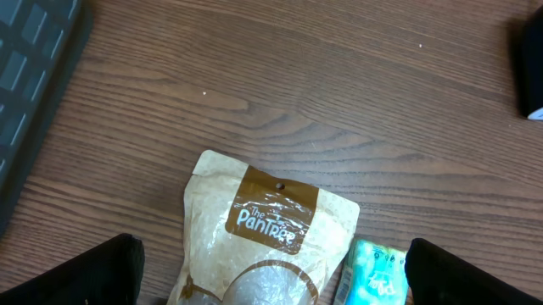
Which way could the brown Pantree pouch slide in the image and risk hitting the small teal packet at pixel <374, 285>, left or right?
Right.
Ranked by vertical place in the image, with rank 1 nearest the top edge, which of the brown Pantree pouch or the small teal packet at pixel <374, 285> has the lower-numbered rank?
The brown Pantree pouch.
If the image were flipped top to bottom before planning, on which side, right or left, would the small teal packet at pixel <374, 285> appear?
Right.
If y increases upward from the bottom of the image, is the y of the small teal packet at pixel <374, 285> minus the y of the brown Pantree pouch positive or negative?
Negative.
